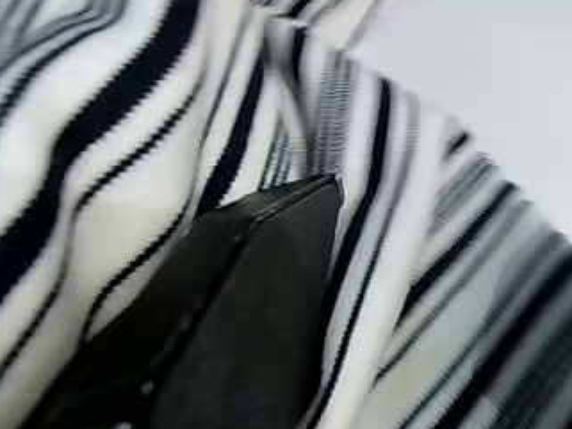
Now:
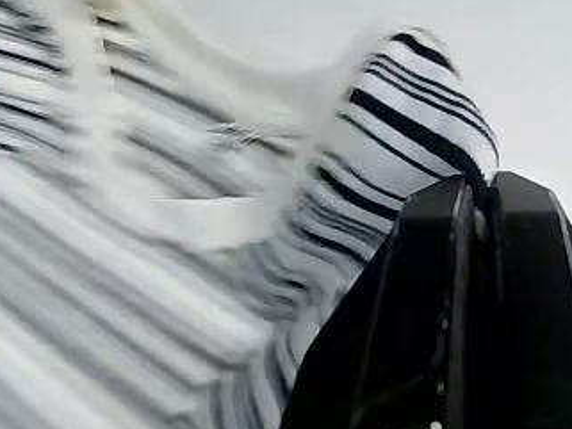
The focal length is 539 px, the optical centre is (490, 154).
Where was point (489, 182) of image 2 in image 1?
on the gripper
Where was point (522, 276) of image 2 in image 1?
on the gripper
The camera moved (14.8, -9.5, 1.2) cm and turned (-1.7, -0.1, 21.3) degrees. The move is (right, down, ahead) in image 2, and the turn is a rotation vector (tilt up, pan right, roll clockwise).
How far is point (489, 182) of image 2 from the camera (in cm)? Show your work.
Match in image 1: it moves with the camera, so can't triangulate
Depth by eye ≈ 9.3 cm
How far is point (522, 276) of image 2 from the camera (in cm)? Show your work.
Match in image 1: it moves with the camera, so can't triangulate
Depth by eye ≈ 6.7 cm
